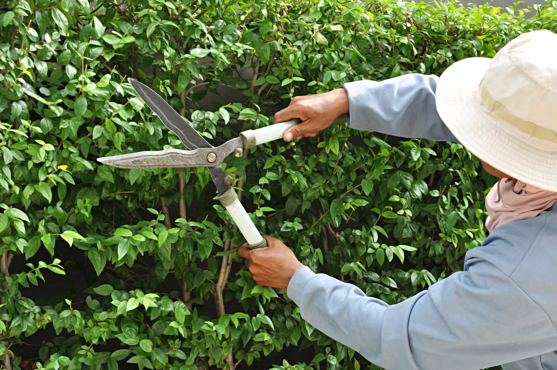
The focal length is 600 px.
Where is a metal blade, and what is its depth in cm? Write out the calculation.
Pixel: (175, 157)
Endpoints: (97, 159), (242, 146)
Size in pixels = sqrt((242 - 97)^2 + (159 - 146)^2) = 146 px
Real size: about 29.7 cm
Distance = focal length * real size / size in pixels = 600 * 29.7 / 146 = 122.1 cm
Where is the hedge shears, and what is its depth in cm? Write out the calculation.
Pixel: (200, 155)
Endpoints: (128, 80), (265, 242)
Size in pixels = sqrt((265 - 128)^2 + (242 - 80)^2) = 212 px
Real size: about 45.6 cm
Distance = focal length * real size / size in pixels = 600 * 45.6 / 212 = 129.1 cm
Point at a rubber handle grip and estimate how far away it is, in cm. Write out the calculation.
Pixel: (266, 133)
Endpoints: (243, 142), (300, 121)
Size in pixels = sqrt((300 - 243)^2 + (142 - 121)^2) = 61 px
Real size: about 13.5 cm
Distance = focal length * real size / size in pixels = 600 * 13.5 / 61 = 132.8 cm
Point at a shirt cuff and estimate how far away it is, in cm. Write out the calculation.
Pixel: (359, 103)
Endpoints: (357, 129), (360, 80)
Size in pixels = sqrt((360 - 357)^2 + (129 - 80)^2) = 49 px
Real size: about 11.7 cm
Distance = focal length * real size / size in pixels = 600 * 11.7 / 49 = 143.3 cm
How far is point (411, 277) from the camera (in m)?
1.69
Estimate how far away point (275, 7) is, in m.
1.50
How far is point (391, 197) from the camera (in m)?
1.63
